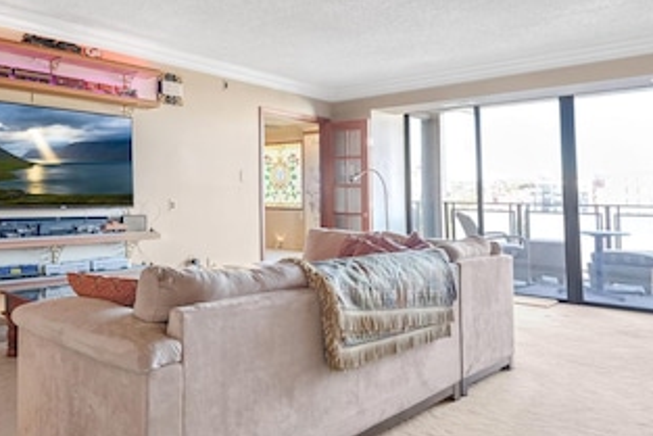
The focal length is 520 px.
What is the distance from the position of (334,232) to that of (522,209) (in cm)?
363

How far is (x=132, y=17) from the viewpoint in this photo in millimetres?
3884

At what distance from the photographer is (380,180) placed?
21.8 feet

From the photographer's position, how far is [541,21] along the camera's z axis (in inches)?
189

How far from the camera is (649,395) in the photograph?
346cm

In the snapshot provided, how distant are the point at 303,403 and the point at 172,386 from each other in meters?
0.66

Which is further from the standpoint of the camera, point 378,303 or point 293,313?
point 378,303

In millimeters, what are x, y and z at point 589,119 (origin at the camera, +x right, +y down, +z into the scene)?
(2580, -1037, 6293)

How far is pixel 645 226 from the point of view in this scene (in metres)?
6.15

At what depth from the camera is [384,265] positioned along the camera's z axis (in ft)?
8.31

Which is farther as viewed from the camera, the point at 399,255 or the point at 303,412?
the point at 399,255

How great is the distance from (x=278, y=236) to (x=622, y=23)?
17.2ft

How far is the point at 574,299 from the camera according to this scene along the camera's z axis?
6.28m

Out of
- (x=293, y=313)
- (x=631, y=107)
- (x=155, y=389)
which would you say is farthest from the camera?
(x=631, y=107)

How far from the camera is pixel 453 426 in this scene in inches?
109

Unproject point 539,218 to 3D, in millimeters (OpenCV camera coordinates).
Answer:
(2224, -12, 6636)

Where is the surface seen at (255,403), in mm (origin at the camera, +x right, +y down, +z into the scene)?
(-265, 645, 1816)

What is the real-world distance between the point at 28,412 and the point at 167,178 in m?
3.31

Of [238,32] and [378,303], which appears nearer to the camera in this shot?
[378,303]

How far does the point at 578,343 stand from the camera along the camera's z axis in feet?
15.0

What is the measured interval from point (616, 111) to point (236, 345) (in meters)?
5.65

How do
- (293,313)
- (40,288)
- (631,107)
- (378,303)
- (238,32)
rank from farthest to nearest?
(631,107), (238,32), (40,288), (378,303), (293,313)

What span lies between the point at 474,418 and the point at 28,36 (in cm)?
392
